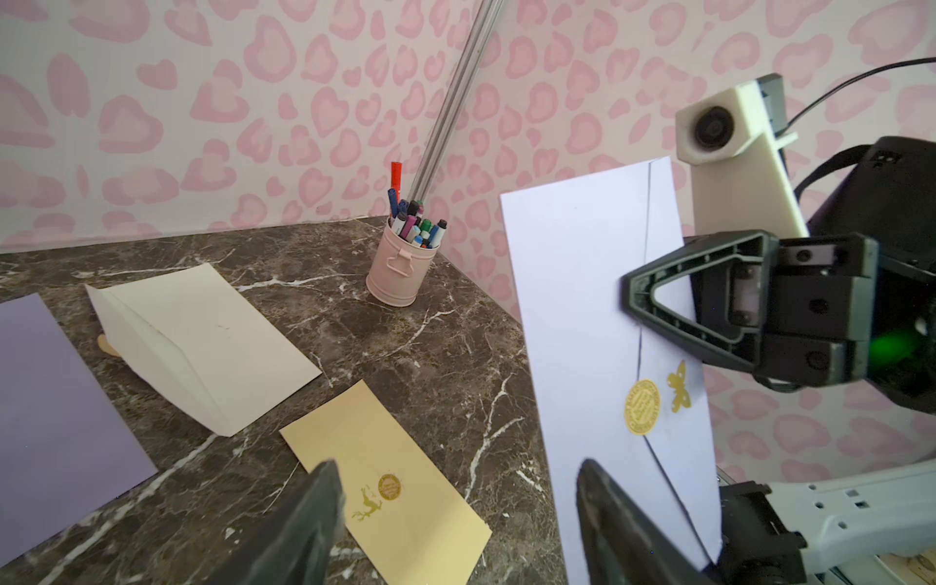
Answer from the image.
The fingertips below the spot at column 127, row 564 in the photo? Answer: no
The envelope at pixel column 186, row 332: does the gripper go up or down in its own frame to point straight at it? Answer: down
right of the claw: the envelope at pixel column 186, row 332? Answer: no
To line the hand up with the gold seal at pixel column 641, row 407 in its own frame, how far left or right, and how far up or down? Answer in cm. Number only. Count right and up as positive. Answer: +8.9, -3.0
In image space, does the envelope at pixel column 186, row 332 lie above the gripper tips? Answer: yes
